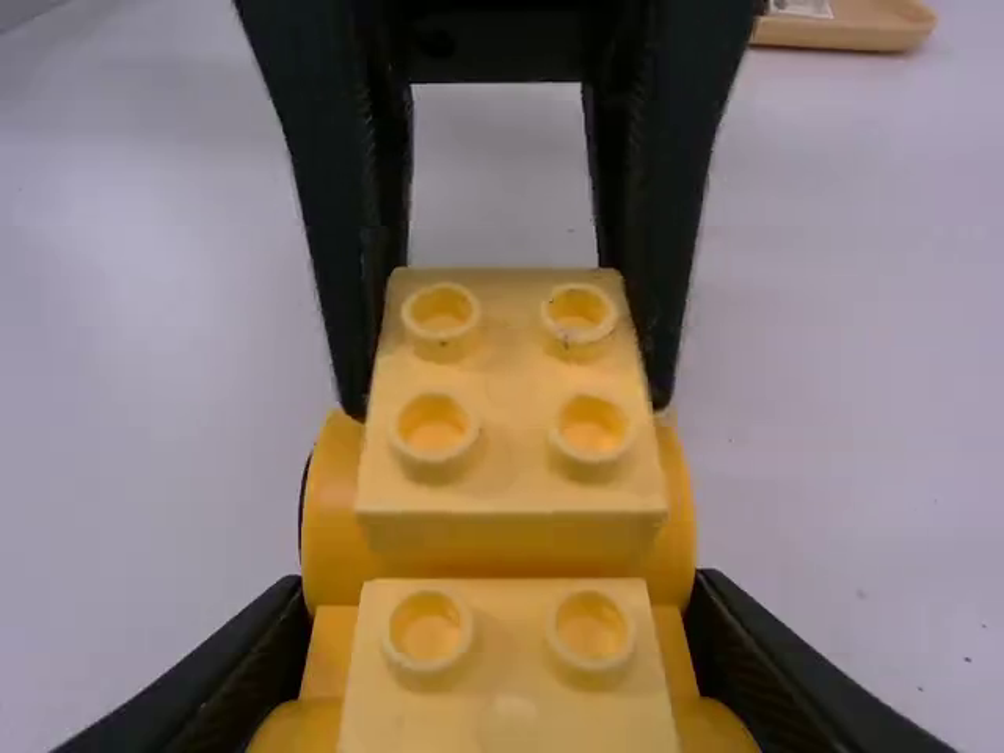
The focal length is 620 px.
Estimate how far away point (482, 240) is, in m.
0.19
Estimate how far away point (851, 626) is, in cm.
10.8
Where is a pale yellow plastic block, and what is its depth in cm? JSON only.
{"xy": [465, 665], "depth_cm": 5.8}
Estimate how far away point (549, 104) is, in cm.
26.8
